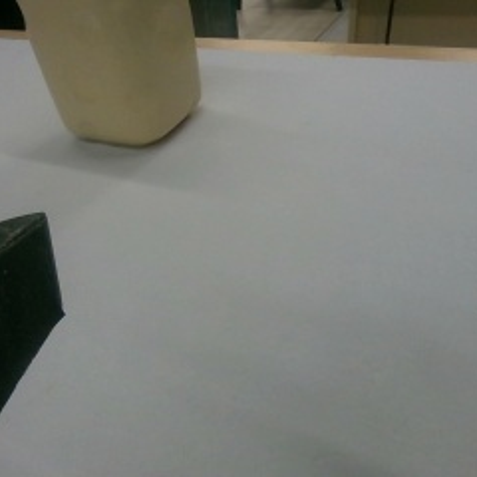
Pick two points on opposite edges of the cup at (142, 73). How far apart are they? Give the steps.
Real span ≈ 10.0 cm
Edge pixels: (42, 73), (197, 73)
Apparent span = 197 - 42 = 155 px
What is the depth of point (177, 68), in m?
0.28
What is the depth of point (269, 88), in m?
0.35
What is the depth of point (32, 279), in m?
0.08
